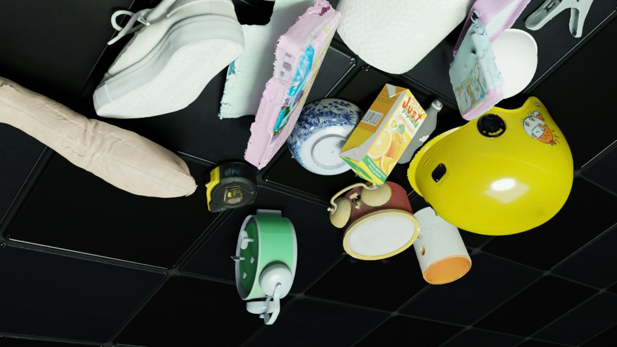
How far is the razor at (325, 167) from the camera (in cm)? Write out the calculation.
Edges: (292, 156), (350, 168)
Real size across the view: about 8.3 cm
Size in the image = sqrt((350 - 292)^2 + (168 - 156)^2) = 59 px
Focal length: about 560 px
Distance from the camera = focal length * real size / size in the image = 560 * 8.3 / 59 = 78.8 cm
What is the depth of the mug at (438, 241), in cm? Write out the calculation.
Edges: (426, 207), (451, 282)
Real size across the view: about 13.3 cm
Size in the image = sqrt((451 - 426)^2 + (282 - 207)^2) = 79 px
Distance from the camera = focal length * real size / size in the image = 560 * 13.3 / 79 = 94.3 cm
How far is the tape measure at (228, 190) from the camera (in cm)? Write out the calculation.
Edges: (205, 186), (257, 186)
Real size across the view: about 7.1 cm
Size in the image = 257 - 205 = 52 px
Distance from the camera = focal length * real size / size in the image = 560 * 7.1 / 52 = 76.5 cm
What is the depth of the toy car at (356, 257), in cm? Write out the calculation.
Edges: (342, 243), (387, 263)
Real size across the view: about 8.3 cm
Size in the image = sqrt((387 - 342)^2 + (263 - 243)^2) = 49 px
Distance from the camera = focal length * real size / size in the image = 560 * 8.3 / 49 = 94.9 cm
